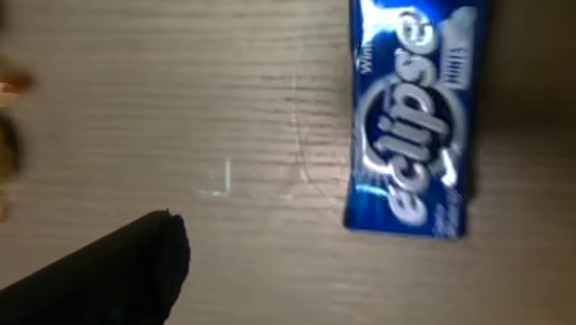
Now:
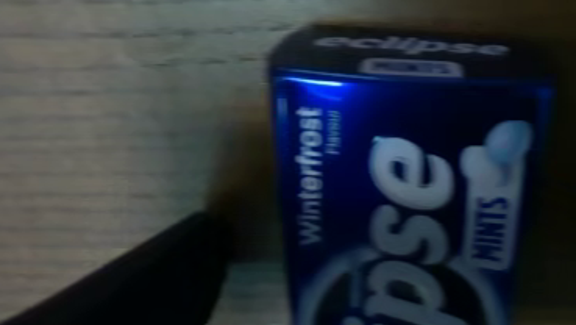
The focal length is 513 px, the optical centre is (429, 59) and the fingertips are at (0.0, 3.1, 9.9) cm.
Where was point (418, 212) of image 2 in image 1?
[418, 55]
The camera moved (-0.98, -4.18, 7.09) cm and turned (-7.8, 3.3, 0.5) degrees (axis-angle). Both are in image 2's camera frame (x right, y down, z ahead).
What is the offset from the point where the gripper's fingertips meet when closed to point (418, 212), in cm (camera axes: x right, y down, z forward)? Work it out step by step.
Match in image 1: (418, 55)
Lens distortion: small
Corrected for the turn = (418, 55) rotated by (7.8, -3.3, -0.5) degrees = (388, -15)
Parallax in y = -15 − 212 = -227 px
Pixels from centre = -15 − 59 = -74 px
Depth = (focal length × move down − pixels from centre × move ahead) ÷ parallax = (513 × (-4.18) − (-74) × 7.09) ÷ (-227) = (-2144.34 − (-524.66)) ÷ (-227) = -1619.68 ÷ (-227) = 7.1 cm
Right of the camera = (x − centre x) × depth ÷ focal length = (418 − 429) × 7.1 ÷ 513 = -0.2 cm
Down from the camera = (y − centre y) × depth ÷ focal length = (212 − 59) × 7.1 ÷ 513 = 2.1 cm
Offset = (right, down, depth) − fingertips = (-0.2, 2.1, 7.1) − (0.0, 3.1, 9.9) = (-0.2, -1.0, -2.8) cm
Between the fingers? no
